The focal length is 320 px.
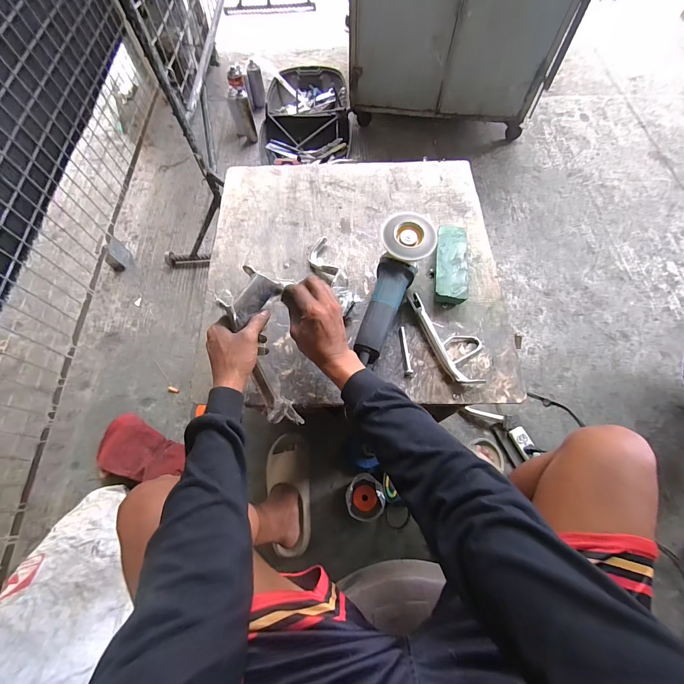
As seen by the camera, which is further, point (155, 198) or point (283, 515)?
point (155, 198)

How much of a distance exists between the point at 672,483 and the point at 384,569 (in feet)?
3.161

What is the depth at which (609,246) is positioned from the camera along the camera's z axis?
1272 mm

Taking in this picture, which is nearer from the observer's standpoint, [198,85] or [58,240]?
[198,85]

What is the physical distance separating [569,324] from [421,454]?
1.047 metres

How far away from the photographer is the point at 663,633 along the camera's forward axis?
0.657ft

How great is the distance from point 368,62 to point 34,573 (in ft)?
6.237

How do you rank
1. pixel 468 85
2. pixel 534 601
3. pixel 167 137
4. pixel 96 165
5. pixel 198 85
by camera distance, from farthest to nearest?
pixel 167 137 > pixel 468 85 > pixel 96 165 > pixel 198 85 > pixel 534 601

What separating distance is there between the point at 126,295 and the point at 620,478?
141.8cm

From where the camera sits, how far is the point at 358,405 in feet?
1.429

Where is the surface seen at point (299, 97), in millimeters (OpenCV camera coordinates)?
(-202, -1190, 1554)

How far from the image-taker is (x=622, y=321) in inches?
44.62

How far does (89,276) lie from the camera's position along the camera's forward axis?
1.089 m

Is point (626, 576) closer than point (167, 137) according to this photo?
Yes

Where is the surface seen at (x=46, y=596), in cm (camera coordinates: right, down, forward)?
(-58.1, 50.1, 65.6)

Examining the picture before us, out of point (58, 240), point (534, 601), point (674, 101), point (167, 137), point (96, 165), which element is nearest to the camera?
point (534, 601)

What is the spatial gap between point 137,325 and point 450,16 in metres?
1.590

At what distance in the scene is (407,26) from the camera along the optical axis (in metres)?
1.204

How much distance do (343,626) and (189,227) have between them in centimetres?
134.9

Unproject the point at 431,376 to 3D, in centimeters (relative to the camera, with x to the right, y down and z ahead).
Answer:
(16.5, 6.3, 58.6)

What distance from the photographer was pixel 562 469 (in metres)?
0.445

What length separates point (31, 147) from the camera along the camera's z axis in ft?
2.954

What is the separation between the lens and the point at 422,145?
4.861ft
